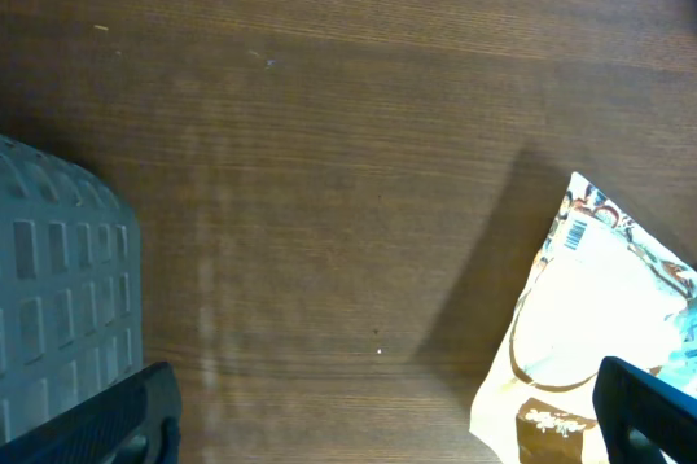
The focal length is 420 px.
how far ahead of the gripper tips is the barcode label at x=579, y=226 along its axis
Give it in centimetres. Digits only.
21.9
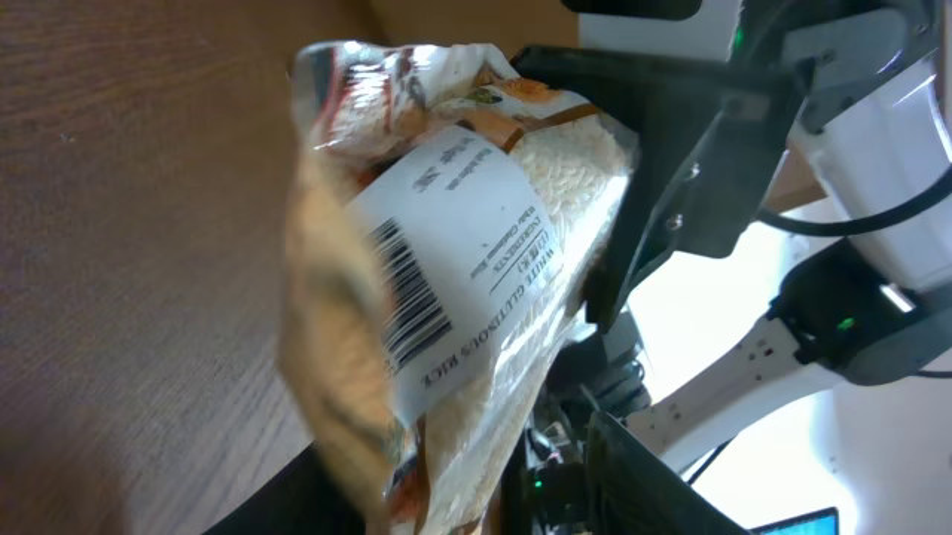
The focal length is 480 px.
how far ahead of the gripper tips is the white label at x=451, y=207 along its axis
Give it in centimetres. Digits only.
1.6
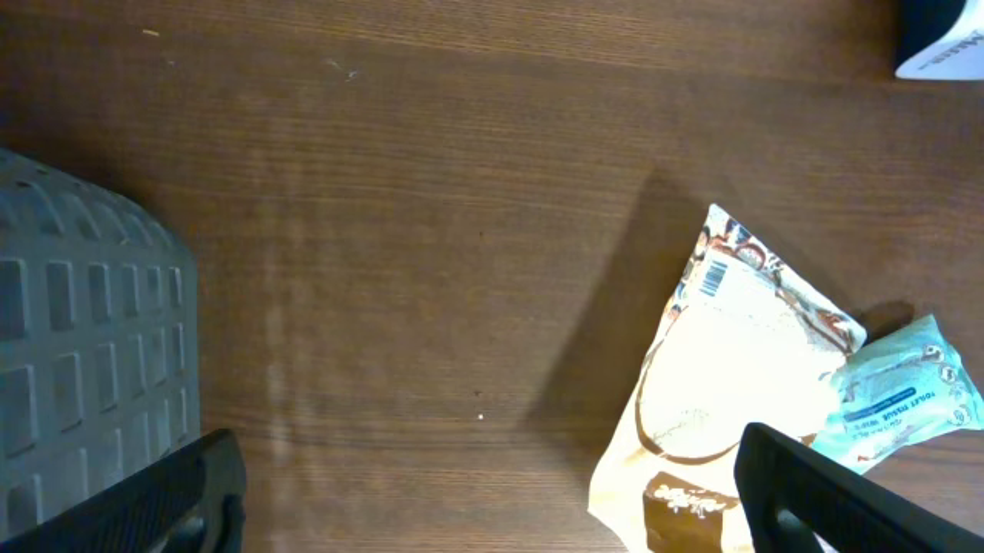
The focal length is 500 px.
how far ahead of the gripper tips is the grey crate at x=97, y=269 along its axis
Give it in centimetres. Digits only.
12.2
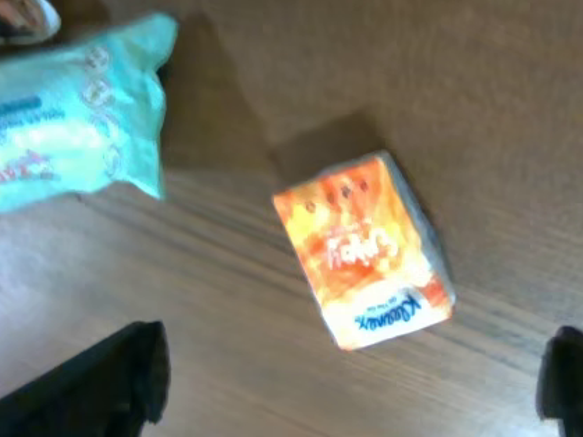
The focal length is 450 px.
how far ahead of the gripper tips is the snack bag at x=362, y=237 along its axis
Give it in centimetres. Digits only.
8.3
